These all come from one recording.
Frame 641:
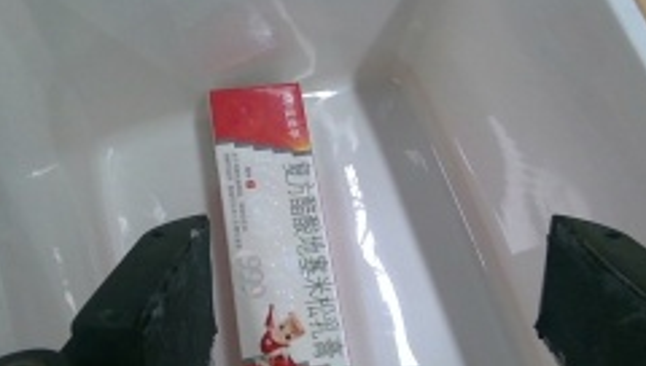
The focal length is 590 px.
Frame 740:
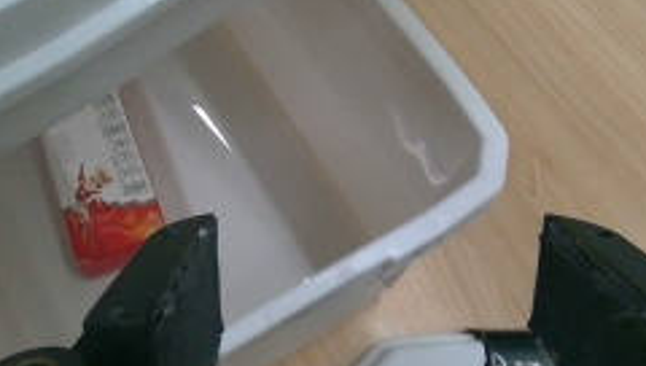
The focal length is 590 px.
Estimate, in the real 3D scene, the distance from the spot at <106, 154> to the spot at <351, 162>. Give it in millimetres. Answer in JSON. {"value_mm": 116}
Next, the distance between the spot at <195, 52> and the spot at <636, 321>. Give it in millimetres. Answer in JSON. {"value_mm": 294}
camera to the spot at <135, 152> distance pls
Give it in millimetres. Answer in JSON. {"value_mm": 271}
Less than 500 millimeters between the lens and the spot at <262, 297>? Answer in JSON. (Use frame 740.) {"value": true}
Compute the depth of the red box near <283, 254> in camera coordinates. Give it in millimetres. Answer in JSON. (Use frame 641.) {"value_mm": 228}
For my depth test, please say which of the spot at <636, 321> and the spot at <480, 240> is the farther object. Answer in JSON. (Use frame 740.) {"value": "spot at <480, 240>"}
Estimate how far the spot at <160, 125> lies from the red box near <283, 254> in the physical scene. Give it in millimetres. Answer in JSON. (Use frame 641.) {"value_mm": 87}
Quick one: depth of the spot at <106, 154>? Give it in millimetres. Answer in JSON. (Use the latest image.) {"value_mm": 269}
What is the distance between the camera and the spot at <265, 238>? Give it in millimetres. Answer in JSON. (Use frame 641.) {"value_mm": 230}
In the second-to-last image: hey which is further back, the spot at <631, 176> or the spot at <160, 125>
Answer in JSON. {"value": "spot at <160, 125>"}
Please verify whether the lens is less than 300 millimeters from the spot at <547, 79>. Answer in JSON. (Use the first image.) {"value": true}
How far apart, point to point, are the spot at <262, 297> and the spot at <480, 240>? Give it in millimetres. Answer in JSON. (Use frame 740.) {"value_mm": 115}
